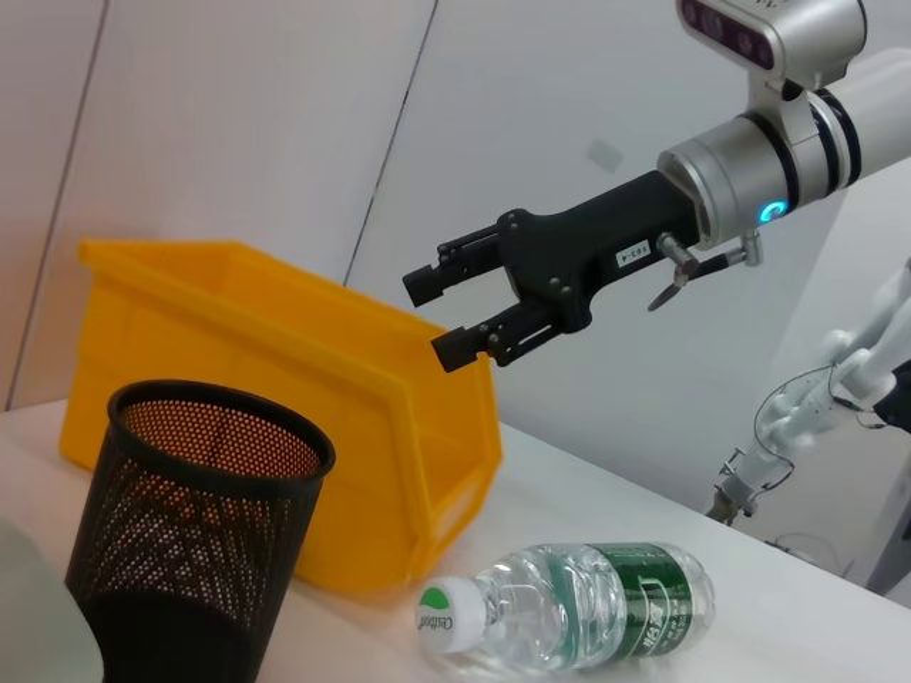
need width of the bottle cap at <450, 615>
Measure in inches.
1.3 inches.
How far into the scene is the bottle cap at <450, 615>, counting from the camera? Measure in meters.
0.378 meters.
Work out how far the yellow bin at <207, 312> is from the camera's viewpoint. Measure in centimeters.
41.6 centimeters.
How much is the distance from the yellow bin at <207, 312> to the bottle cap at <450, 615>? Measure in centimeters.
18.1 centimeters.
